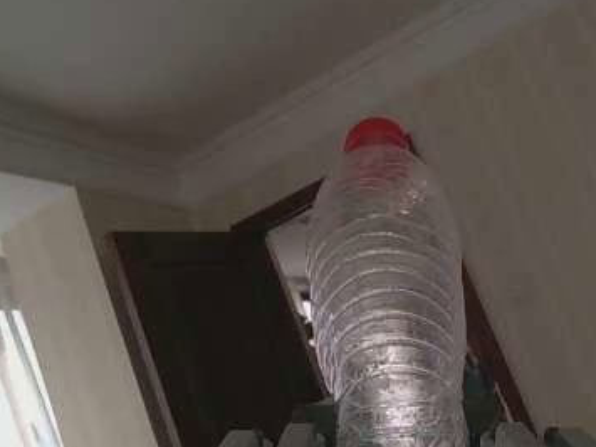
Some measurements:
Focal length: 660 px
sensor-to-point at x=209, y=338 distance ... 7.9 feet
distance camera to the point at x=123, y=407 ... 7.2 feet
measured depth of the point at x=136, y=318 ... 7.2 feet
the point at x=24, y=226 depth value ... 8.1 feet
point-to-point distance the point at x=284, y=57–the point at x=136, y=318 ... 3.6 feet
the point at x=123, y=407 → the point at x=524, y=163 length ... 5.3 feet
